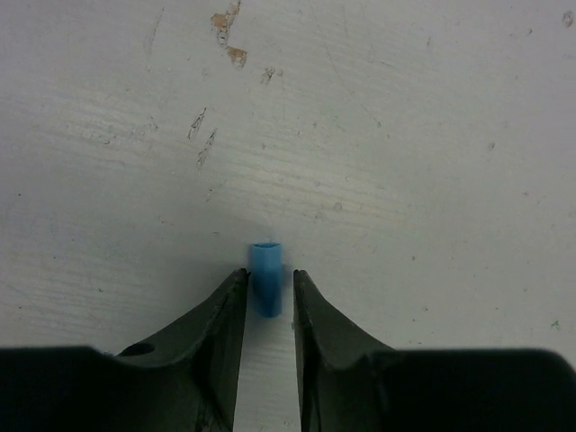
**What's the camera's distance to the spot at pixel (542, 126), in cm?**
19 centimetres

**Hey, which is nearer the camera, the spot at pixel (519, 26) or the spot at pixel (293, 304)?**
the spot at pixel (293, 304)

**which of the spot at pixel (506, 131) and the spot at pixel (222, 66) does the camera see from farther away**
the spot at pixel (506, 131)

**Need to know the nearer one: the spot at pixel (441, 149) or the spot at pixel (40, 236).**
the spot at pixel (40, 236)

